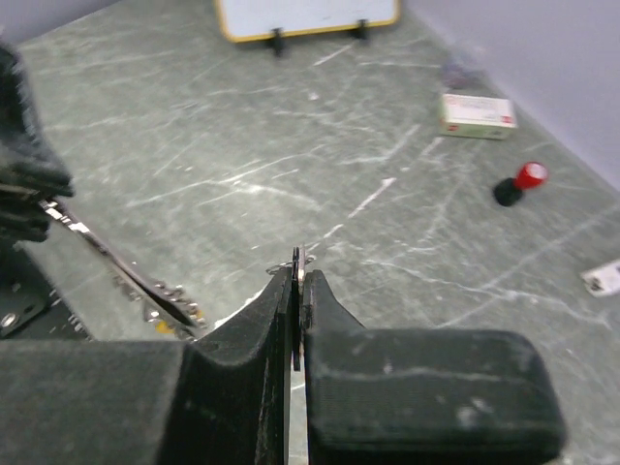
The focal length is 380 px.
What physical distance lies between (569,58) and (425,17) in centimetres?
25.7

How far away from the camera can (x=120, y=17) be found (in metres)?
0.59

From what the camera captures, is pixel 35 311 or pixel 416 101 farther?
pixel 416 101

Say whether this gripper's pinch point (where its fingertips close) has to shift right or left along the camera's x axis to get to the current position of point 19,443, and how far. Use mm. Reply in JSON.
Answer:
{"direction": "left", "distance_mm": 20}

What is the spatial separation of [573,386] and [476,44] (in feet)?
1.71

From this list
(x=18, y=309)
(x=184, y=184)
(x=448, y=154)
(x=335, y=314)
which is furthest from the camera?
(x=448, y=154)

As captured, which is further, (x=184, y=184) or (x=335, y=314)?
(x=184, y=184)

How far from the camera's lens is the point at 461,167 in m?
0.59

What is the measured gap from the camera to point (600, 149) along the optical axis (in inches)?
24.23

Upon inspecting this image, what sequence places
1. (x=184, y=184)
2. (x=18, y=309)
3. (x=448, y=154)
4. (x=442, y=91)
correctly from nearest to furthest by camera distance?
(x=18, y=309)
(x=184, y=184)
(x=448, y=154)
(x=442, y=91)

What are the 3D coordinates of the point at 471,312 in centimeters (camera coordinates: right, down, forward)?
(20.5, 11.0, 50.5)

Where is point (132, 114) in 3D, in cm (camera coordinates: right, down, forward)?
(-26.0, -16.1, 53.1)

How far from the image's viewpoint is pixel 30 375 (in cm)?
3.2

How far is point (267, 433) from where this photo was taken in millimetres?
67

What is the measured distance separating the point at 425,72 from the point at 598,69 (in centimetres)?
24.7

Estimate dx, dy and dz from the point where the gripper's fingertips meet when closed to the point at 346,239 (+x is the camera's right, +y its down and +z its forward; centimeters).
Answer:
(4.2, -0.3, 36.4)

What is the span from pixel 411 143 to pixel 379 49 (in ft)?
0.62

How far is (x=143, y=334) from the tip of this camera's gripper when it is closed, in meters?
0.36

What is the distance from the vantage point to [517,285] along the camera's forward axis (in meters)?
0.53

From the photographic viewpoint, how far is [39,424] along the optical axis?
1.16 inches

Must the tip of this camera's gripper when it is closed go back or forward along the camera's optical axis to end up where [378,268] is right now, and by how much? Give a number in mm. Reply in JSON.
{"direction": "forward", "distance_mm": 356}

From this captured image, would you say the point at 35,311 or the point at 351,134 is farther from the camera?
the point at 351,134

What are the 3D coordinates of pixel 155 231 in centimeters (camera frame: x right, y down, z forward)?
(-20.3, 0.2, 47.7)

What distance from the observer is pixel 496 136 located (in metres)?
0.60

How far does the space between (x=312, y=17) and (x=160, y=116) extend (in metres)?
0.28

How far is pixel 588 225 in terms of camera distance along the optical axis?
58.6cm

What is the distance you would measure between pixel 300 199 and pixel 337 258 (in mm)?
96
